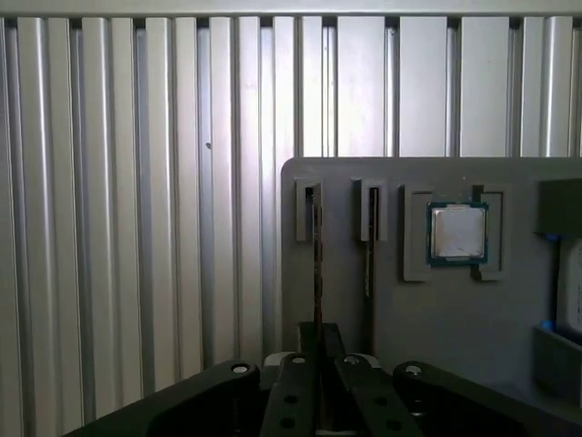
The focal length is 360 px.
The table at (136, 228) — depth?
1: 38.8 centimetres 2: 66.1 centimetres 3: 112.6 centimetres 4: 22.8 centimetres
4: 22.8 centimetres
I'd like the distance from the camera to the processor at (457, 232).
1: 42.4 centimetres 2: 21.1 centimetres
2: 21.1 centimetres
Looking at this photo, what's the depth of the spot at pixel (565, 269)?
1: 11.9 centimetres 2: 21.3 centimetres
2: 21.3 centimetres
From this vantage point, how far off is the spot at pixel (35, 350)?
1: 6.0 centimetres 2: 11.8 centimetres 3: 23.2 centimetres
3: 23.2 centimetres
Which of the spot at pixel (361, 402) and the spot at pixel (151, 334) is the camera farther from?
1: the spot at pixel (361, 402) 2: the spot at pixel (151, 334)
2: the spot at pixel (151, 334)
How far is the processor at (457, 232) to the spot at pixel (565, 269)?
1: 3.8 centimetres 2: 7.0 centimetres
2: 7.0 centimetres
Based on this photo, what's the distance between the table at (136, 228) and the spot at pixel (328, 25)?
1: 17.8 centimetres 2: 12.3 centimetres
1: 17.8 centimetres
